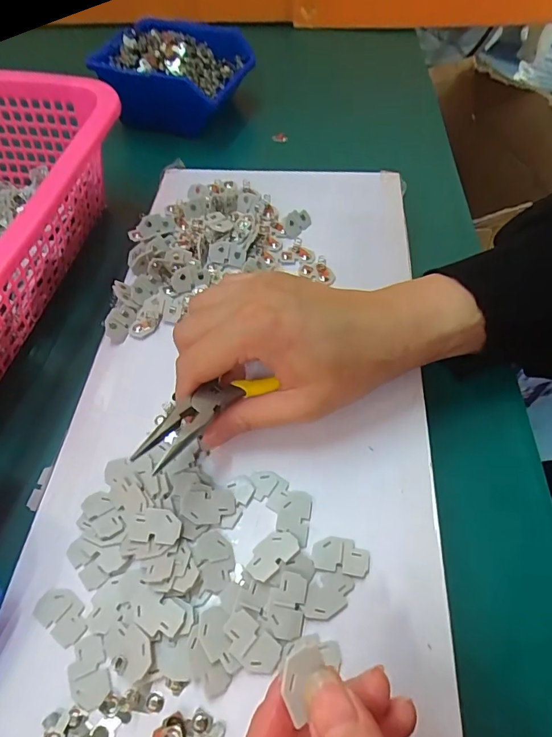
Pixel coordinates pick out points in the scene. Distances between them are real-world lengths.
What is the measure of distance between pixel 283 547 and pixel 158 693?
7.9cm

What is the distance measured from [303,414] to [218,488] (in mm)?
61

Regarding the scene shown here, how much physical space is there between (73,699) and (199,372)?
0.148 m

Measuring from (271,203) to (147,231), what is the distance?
100 mm

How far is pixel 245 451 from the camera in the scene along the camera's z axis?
0.836 ft

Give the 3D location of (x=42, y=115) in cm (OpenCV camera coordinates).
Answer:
(-19.2, -20.8, 37.7)

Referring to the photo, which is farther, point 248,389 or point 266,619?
point 248,389

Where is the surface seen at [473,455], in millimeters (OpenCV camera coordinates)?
(113, 50, 263)

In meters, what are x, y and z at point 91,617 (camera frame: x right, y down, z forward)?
(-0.084, 0.113, 0.208)

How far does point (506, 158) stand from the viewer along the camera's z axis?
869 mm

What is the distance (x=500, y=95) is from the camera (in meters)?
0.900

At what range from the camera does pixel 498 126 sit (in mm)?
886

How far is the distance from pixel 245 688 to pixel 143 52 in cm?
52.0

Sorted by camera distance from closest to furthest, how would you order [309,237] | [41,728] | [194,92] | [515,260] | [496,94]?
[41,728] → [515,260] → [309,237] → [194,92] → [496,94]

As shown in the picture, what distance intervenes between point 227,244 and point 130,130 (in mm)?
257

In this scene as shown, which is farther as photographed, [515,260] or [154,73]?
[154,73]

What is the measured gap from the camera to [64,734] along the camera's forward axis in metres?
0.183

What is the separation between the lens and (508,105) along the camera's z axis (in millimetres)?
860

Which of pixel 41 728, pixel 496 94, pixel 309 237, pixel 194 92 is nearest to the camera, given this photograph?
pixel 41 728

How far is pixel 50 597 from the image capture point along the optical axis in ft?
0.704

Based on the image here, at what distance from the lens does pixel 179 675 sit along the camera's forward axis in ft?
0.634

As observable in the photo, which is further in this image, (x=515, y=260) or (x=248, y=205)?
(x=248, y=205)

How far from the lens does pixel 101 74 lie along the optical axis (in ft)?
1.445
